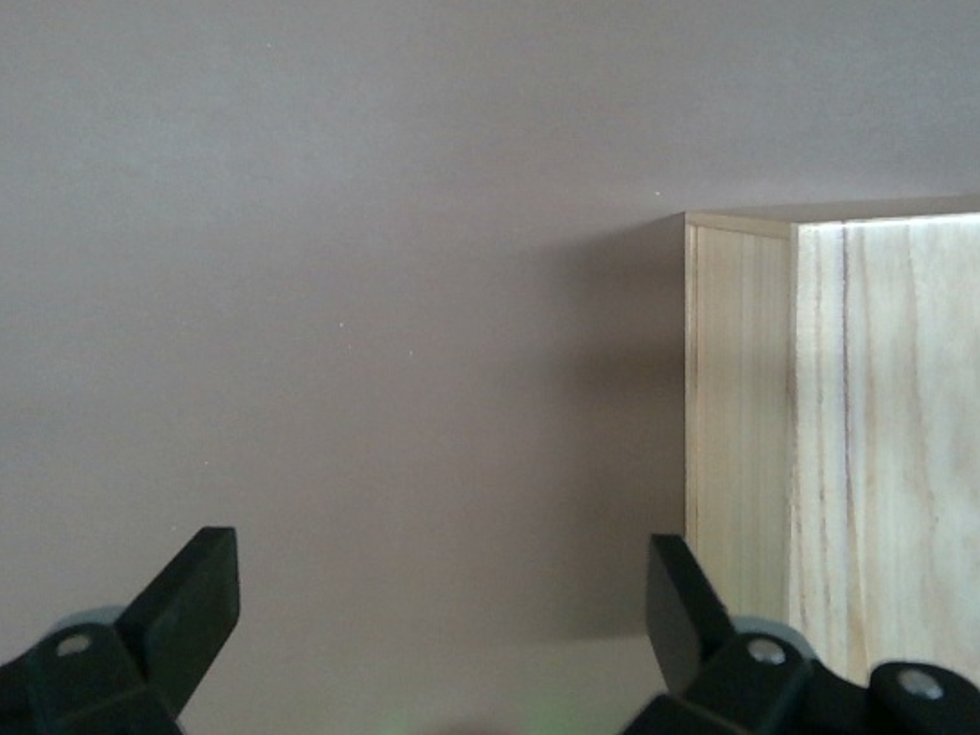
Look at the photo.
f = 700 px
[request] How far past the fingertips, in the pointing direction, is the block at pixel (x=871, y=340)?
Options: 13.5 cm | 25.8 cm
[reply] 25.8 cm
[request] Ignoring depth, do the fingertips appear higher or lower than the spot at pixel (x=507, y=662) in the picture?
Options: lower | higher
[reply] higher
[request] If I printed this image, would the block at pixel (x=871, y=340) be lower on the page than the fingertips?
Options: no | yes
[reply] no
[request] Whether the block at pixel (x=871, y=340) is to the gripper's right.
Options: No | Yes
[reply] Yes
